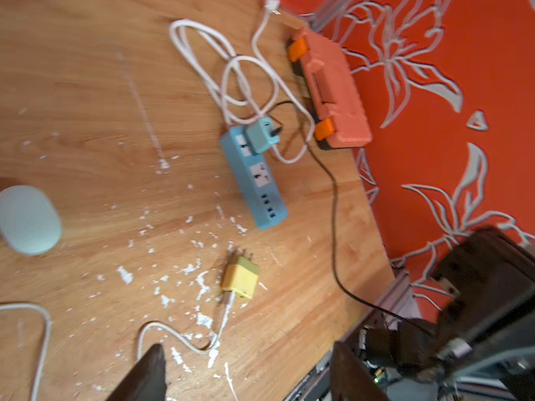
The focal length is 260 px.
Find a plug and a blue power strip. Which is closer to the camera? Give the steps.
Plug: pixel (242, 271), depth ≈ 35.6 cm
Blue power strip: pixel (255, 180), depth ≈ 41.1 cm
Depths: 35.6 < 41.1
Closer: plug
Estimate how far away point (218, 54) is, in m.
0.475
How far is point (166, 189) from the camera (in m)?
0.346
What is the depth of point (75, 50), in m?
0.317
